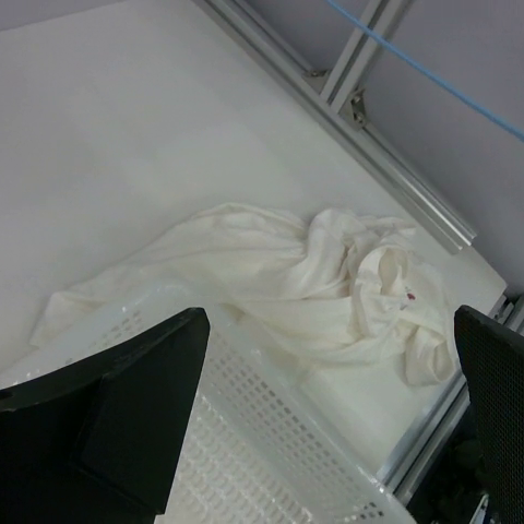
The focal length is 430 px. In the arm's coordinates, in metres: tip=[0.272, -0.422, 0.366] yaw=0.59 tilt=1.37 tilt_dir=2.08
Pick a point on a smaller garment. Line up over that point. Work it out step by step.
Smaller garment: pixel (338, 289)
Going straight down, the gripper lands at: (202, 426)
Offset right in the picture: about 0.123 m
Offset up in the picture: about 0.145 m
Picture right, in the arm's axes = (cos(yaw), sin(yaw)) = (cos(0.59), sin(0.59)) = (0.831, 0.556)
Picture up, in the arm's axes = (-sin(yaw), cos(yaw)) = (-0.556, 0.831)
Move = offset right * picture right + offset up * picture up = 0.123 * (0.831, 0.556) + 0.145 * (-0.556, 0.831) = (0.022, 0.189) m
Target = tip + move = (0.272, -0.422) + (0.022, 0.189) = (0.294, -0.233) m
Distance to move = sqrt(0.022^2 + 0.189^2) = 0.190 m
Lined up to begin with (within 0.02 m)? 0.190 >= 0.02, so no
